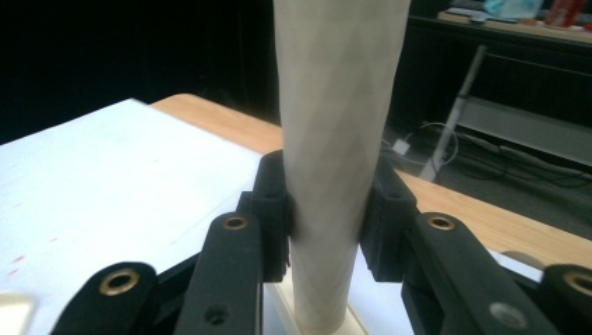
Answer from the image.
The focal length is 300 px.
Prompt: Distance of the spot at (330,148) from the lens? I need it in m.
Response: approx. 0.069 meters

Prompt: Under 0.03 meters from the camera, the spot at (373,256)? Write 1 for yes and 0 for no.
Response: 0

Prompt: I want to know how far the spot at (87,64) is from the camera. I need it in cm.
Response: approx. 100.0 centimeters

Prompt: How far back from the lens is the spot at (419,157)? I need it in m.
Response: approx. 1.566 meters

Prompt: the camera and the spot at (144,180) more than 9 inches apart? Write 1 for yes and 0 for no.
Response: 1

